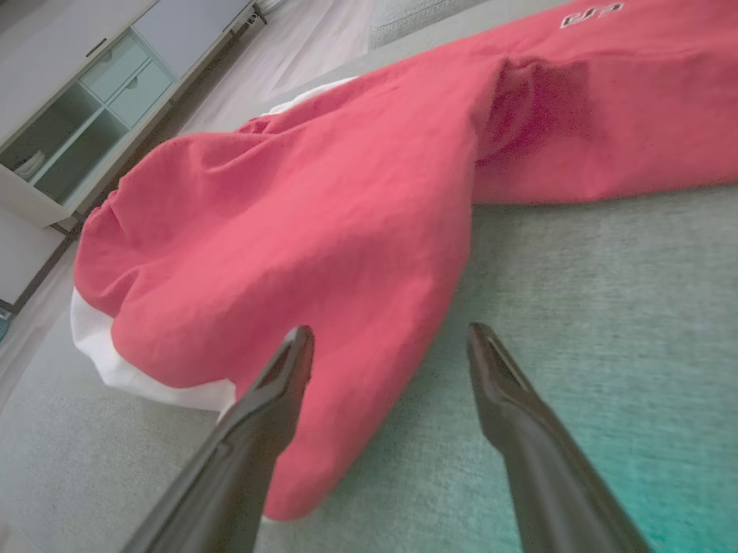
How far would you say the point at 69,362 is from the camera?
305 millimetres

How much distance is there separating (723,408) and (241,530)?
0.108m

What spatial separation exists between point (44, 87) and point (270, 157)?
249.5 cm

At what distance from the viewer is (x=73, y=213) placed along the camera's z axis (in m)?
1.792

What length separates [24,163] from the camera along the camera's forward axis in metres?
1.674

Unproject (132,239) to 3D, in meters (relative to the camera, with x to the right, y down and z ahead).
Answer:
(-0.127, -0.020, 0.209)

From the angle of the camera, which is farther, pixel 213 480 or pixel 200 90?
pixel 200 90

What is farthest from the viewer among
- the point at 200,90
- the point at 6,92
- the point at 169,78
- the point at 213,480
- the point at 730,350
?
the point at 200,90

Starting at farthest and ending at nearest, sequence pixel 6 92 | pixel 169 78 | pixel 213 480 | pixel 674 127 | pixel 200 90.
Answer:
pixel 200 90 → pixel 169 78 → pixel 6 92 → pixel 674 127 → pixel 213 480

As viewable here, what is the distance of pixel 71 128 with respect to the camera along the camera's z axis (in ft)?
5.999

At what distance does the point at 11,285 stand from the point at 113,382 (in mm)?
2266

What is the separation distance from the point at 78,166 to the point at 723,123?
7.641 ft

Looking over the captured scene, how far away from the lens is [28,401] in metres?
0.323

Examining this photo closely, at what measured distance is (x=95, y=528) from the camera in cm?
19.3

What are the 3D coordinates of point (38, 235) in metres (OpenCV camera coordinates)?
(-1.619, -0.201, 1.888)

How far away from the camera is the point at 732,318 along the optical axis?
0.089 metres

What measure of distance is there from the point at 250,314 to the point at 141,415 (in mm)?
135

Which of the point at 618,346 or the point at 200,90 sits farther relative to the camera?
the point at 200,90

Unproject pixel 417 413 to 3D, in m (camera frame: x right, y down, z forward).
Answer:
(0.016, 0.046, 0.122)

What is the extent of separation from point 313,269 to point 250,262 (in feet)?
0.087

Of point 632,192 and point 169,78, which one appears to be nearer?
point 632,192

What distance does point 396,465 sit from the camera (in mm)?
118

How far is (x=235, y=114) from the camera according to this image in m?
1.857
